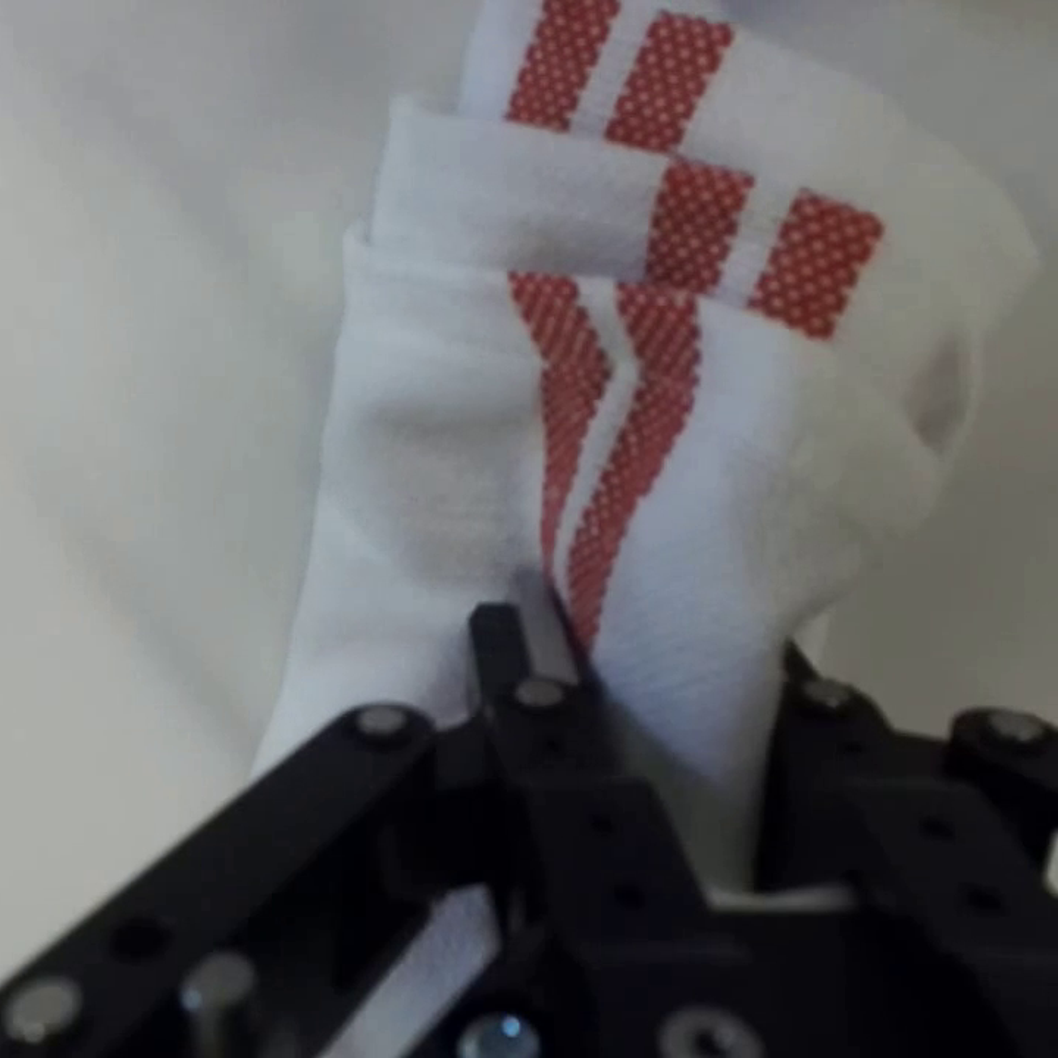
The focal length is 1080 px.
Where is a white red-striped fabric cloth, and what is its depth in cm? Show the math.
Position in the image: (689, 269)
Opposite edges: (341, 333), (905, 530)
Span in pixels = sqrt((905 - 341)**2 + (530 - 333)**2) = 597 px
Actual span ~ 8.4 cm
Depth = focal length * actual span / span in pixels = 1080 * 8.4 / 597 = 15.2 cm
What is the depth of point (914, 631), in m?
0.179
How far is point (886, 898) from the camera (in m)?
0.095
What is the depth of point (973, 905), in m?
0.089
